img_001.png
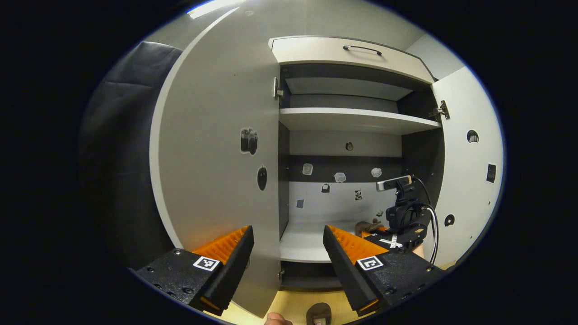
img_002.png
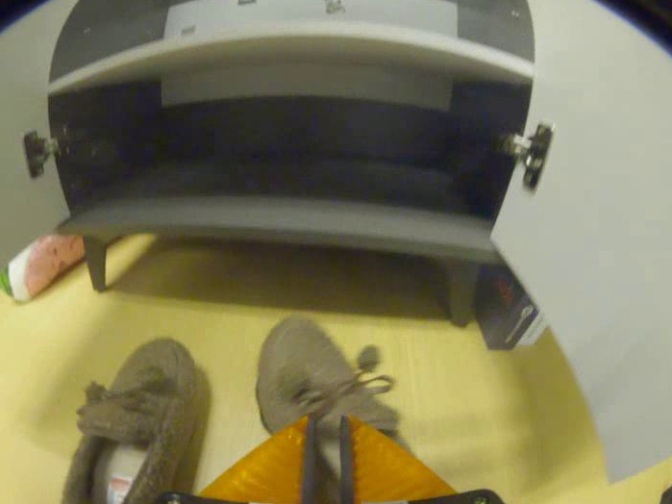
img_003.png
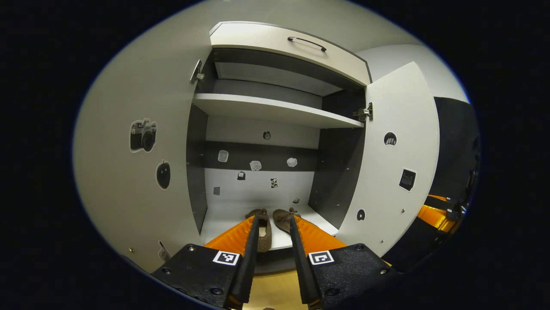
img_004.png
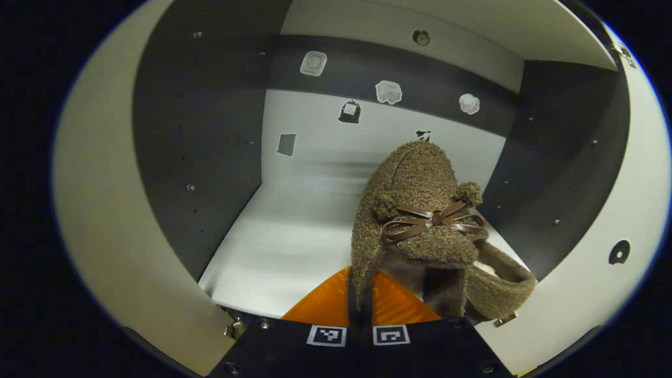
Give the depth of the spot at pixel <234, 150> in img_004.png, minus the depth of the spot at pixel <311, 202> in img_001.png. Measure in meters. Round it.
-0.33 m
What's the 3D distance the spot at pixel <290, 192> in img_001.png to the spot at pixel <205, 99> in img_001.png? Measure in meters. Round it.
Around 0.55 m
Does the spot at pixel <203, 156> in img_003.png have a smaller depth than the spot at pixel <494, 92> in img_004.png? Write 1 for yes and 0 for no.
0
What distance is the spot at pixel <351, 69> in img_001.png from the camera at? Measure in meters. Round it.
Around 0.29 m
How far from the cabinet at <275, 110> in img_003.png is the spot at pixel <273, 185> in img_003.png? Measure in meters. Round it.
Around 0.38 m
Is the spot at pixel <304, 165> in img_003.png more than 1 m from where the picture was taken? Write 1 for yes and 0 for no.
0
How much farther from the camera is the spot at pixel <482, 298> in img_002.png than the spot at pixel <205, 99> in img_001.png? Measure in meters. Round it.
0.23 m
